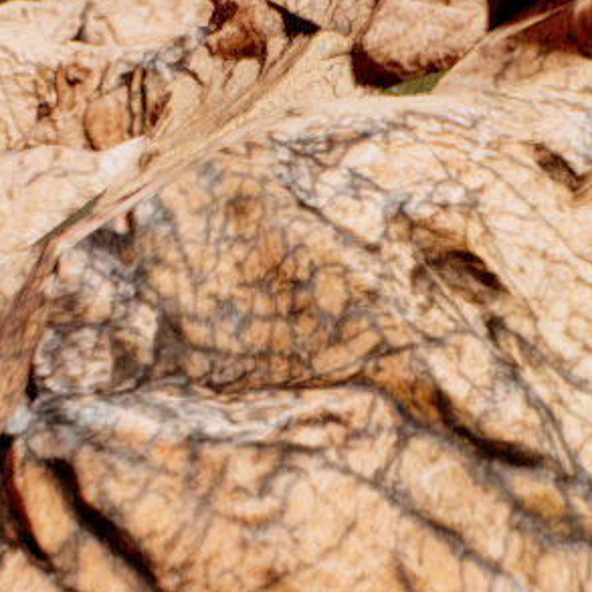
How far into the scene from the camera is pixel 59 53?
44477mm

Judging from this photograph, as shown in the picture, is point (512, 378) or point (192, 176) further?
point (192, 176)

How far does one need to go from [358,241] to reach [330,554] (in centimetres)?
160

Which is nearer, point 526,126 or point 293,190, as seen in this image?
point 293,190

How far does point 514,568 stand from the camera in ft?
10.2

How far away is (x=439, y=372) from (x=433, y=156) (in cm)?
151

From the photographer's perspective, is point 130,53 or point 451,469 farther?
point 130,53

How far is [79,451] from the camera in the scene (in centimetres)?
314

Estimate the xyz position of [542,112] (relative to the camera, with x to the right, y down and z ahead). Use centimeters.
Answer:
(208, -156, 537)

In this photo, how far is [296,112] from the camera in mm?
4651

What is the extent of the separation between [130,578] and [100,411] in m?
0.82

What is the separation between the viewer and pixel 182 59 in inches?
1102

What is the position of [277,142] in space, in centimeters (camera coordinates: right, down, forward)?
(-11, -95, 394)

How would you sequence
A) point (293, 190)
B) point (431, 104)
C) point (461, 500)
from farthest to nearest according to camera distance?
point (431, 104) → point (293, 190) → point (461, 500)

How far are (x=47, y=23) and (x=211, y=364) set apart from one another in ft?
211

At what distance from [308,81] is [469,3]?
2.04m

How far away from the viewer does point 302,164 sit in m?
3.82

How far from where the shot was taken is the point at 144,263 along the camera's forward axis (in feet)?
12.6

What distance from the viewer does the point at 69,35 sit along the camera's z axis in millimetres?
58736

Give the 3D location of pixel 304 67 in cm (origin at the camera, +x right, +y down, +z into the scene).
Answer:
(11, -284, 790)

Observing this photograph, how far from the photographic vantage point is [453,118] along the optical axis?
4.46m

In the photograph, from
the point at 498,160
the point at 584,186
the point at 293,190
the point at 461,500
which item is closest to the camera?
the point at 461,500

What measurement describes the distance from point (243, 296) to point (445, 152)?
165cm
